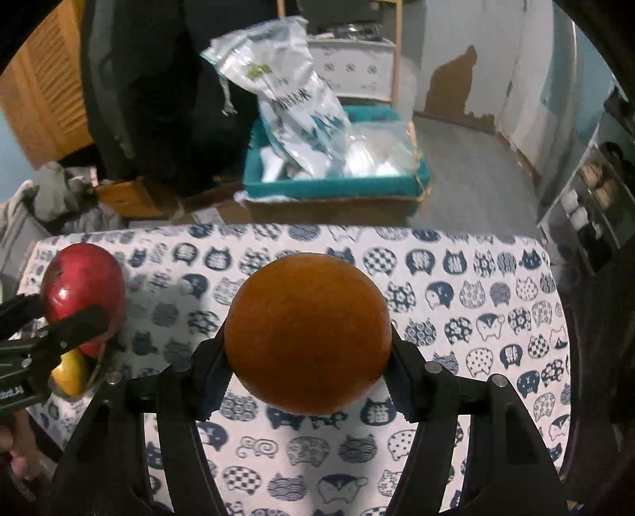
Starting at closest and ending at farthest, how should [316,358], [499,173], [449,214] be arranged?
[316,358], [449,214], [499,173]

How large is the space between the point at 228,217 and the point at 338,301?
657 millimetres

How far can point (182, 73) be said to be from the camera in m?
0.358

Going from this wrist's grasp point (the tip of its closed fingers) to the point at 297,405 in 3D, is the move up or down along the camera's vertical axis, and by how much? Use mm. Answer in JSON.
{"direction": "down", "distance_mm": 19}

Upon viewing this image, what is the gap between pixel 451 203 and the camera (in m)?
0.853

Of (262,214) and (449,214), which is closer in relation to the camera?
(262,214)

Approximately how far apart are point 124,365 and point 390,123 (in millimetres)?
542

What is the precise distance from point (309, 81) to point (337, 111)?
96 mm

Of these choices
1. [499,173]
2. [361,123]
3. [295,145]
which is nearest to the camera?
[361,123]

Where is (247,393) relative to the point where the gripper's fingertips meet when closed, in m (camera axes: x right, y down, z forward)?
(-0.066, 0.110, 0.100)

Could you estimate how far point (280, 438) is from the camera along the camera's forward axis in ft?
0.659

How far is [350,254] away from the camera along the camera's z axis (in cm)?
29.4

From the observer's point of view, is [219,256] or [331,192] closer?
[219,256]

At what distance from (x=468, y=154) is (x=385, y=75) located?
0.893 meters

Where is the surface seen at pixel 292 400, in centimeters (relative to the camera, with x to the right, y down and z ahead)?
(-0.5, 5.4, 8.0)

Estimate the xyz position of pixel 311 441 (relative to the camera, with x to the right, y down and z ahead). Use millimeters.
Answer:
(5, 189, 199)

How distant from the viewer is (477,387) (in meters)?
0.063

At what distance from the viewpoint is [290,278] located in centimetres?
8.7

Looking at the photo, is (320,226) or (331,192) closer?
(320,226)

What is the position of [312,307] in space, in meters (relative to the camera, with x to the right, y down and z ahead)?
(0.002, 0.017, 0.081)

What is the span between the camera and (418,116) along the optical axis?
4.115ft

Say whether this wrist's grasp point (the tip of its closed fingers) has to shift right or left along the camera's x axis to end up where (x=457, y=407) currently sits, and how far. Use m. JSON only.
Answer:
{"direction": "right", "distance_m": 0.044}

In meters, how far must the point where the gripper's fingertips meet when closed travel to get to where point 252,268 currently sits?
0.184

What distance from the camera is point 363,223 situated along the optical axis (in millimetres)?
504

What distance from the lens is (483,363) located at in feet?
0.719

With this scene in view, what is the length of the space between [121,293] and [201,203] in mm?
684

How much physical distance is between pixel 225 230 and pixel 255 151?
249 millimetres
